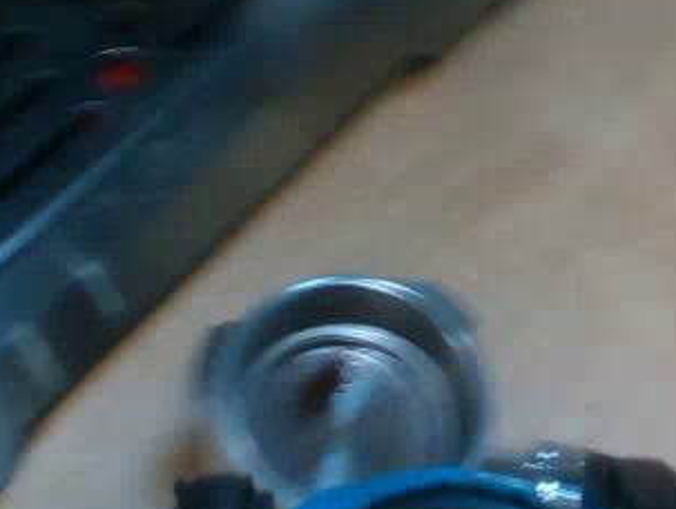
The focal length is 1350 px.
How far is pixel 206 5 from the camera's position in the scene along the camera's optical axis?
0.35m

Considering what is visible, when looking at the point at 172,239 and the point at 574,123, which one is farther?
the point at 574,123

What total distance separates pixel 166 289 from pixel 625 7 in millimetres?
179

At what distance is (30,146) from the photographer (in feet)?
1.07

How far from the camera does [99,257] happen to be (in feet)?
1.05

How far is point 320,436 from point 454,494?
21.2 cm

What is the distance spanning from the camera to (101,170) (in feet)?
1.07

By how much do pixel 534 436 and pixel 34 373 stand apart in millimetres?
128

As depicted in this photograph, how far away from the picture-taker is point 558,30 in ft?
1.41

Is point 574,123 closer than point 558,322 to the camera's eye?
No

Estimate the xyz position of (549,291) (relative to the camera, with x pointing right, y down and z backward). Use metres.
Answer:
(0.059, 0.010, -0.377)

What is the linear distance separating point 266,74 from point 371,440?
103 mm

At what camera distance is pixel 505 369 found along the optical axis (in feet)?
1.19

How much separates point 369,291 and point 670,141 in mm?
149

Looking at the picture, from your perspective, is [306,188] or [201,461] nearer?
[201,461]

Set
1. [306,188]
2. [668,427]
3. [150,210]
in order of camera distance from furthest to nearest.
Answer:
1. [306,188]
2. [668,427]
3. [150,210]

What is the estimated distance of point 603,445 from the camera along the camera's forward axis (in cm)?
35.1

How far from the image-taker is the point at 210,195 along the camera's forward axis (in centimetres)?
34.4

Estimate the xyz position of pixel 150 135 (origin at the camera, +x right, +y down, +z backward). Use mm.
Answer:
(-46, -29, -332)

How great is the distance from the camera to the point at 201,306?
0.37 meters

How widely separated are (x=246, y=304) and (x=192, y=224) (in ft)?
0.12

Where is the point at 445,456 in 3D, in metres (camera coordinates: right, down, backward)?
(0.023, 0.044, -0.291)

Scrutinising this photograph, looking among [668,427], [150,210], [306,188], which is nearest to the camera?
[150,210]
